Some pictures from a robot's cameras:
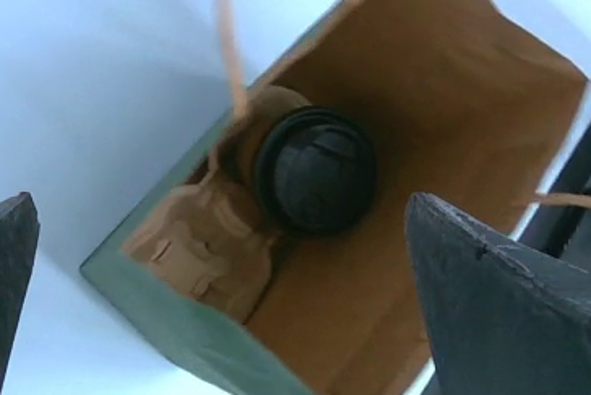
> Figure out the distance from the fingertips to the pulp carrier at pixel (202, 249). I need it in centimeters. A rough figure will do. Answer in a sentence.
The pulp carrier at pixel (202, 249) lies roughly 35 cm from the fingertips.
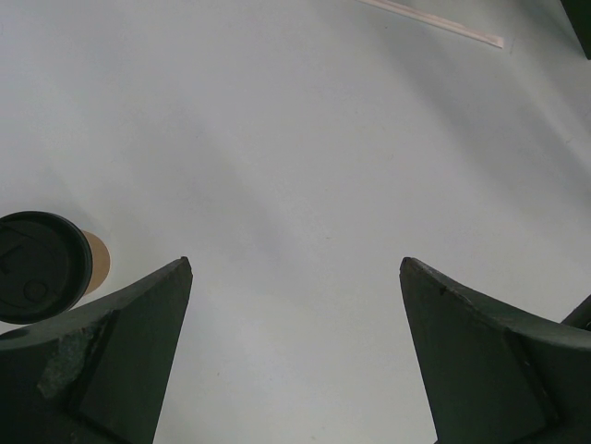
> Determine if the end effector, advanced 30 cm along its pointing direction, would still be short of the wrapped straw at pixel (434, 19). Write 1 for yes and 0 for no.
1
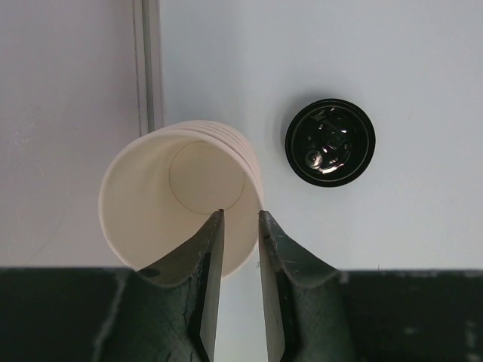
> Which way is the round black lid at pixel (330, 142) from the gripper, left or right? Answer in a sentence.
In the photo, the round black lid at pixel (330, 142) is found to the right of the gripper.
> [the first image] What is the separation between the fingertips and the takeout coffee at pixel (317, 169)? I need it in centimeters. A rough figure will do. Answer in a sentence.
Distance from the claw tips to the takeout coffee at pixel (317, 169) is estimated at 28 cm.
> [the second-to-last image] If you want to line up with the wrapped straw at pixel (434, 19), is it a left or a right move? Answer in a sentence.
To reach the wrapped straw at pixel (434, 19), the hand has to go right.
